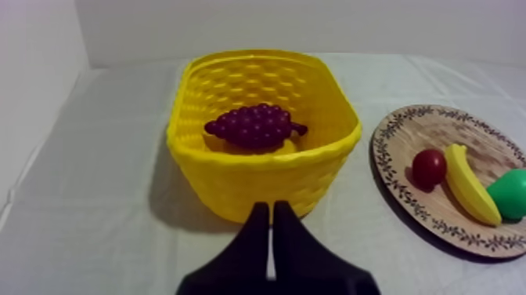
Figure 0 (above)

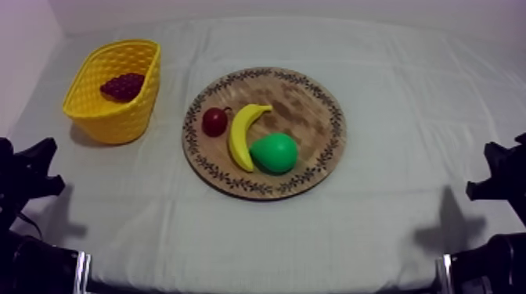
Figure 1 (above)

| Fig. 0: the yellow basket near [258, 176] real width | 18.5 centimeters |
